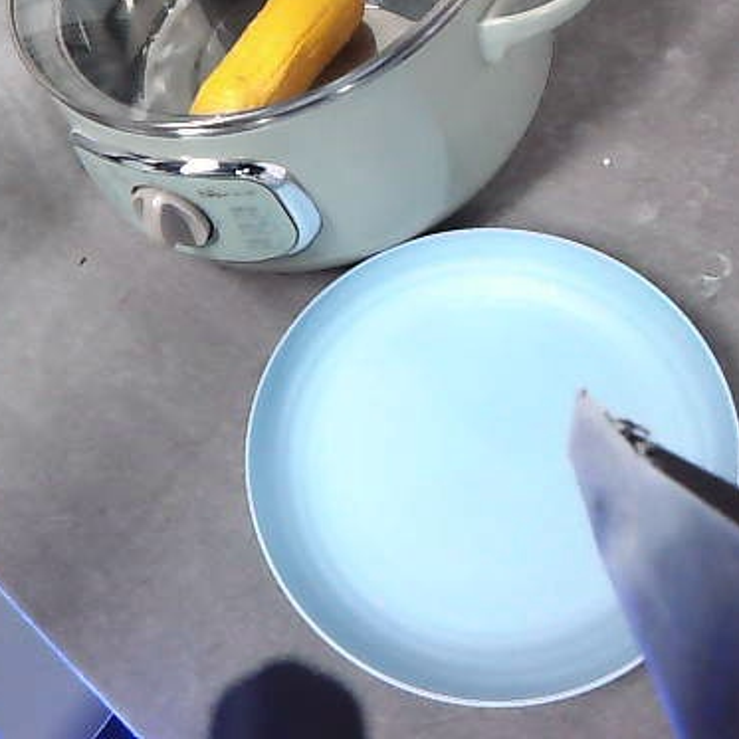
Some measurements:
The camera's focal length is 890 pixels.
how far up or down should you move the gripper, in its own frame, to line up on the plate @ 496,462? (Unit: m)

Down 0.146 m

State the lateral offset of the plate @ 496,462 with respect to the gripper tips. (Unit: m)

Right 0.096 m

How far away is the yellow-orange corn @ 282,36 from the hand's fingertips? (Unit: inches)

12.9 in

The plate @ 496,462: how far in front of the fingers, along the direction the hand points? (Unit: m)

0.209 m

